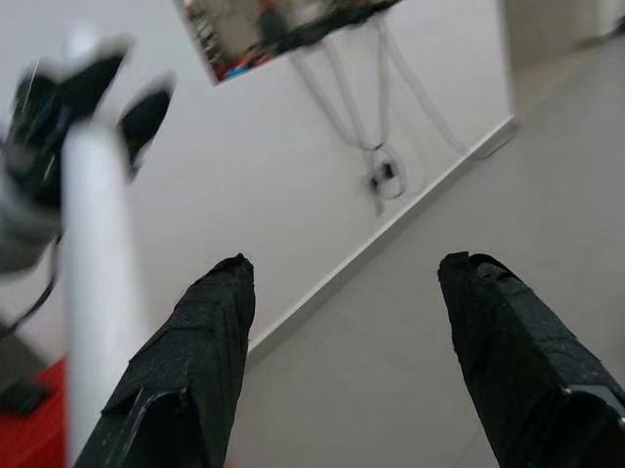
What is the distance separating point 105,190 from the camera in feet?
0.77

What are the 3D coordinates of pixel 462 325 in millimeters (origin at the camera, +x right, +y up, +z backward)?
(34, -22, -89)

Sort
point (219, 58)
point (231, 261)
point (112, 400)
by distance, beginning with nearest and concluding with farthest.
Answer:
point (112, 400), point (231, 261), point (219, 58)

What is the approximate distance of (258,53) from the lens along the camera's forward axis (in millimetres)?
1033

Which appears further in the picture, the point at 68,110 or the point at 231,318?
the point at 68,110

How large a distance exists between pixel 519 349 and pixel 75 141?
0.900 feet

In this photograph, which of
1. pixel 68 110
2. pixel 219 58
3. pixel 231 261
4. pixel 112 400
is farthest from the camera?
pixel 219 58

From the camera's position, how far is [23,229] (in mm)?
285

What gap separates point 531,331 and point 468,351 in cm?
2.3

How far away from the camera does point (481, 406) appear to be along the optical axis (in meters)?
0.08

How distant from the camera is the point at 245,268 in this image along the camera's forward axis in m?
0.10

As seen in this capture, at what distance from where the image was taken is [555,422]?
0.06m

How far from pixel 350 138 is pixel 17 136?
1.10 m

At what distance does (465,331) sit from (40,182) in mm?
291

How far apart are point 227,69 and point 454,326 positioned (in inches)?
40.72

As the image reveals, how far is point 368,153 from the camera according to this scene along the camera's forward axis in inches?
53.05

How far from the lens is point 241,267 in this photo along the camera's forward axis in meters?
0.10

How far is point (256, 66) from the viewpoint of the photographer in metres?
1.04

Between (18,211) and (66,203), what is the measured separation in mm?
79

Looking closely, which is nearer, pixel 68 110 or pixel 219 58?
pixel 68 110

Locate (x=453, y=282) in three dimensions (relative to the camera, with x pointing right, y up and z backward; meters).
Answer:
(0.034, -0.012, -0.093)

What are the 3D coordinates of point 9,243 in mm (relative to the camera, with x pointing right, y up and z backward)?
(-226, -10, -293)
